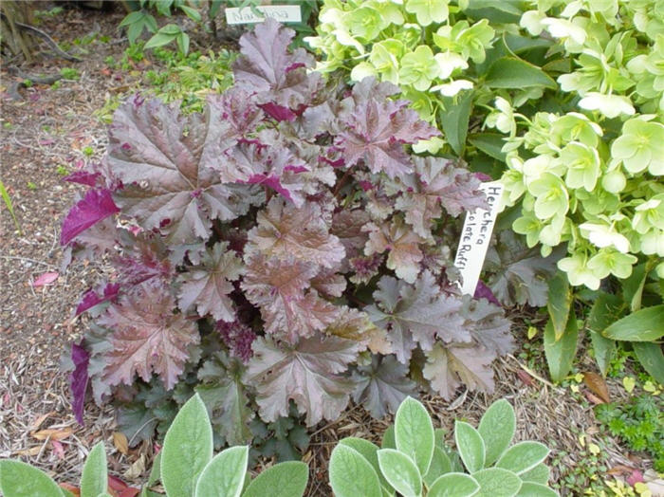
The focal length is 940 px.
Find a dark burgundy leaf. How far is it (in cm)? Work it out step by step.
Position in the image: (87, 213)
Edge pixels: (60, 237), (110, 193)
Size in the image = √((110 - 60)² + (237 - 193)²) = 67 px
Physical size ≈ 5.9 cm
Distance = focal length · physical size / size in the image = 940 · 5.9 / 67 = 82.8 cm
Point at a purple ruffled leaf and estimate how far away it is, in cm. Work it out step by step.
Position in the image: (79, 379)
Edge pixels: (79, 423), (81, 341)
Size in the image = √((81 - 79)² + (423 - 341)²) = 82 px
Physical size ≈ 7.9 cm
Distance = focal length · physical size / size in the image = 940 · 7.9 / 82 = 90.6 cm
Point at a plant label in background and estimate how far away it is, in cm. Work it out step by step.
Position in the image: (477, 237)
Edge pixels: (462, 292), (494, 181)
Size in the image = √((494 - 462)² + (292 - 181)²) = 116 px
Physical size ≈ 11.6 cm
Distance = focal length · physical size / size in the image = 940 · 11.6 / 116 = 94.0 cm
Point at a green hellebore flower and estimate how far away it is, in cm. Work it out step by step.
Position in the image: (577, 129)
Edge pixels: (552, 125), (602, 134)
Size in the image = √((602 - 552)² + (134 - 125)²) = 51 px
Physical size ≈ 4.6 cm
Distance = focal length · physical size / size in the image = 940 · 4.6 / 51 = 84.8 cm
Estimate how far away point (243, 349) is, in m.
0.85
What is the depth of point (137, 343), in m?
0.81
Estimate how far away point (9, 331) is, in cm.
102.7
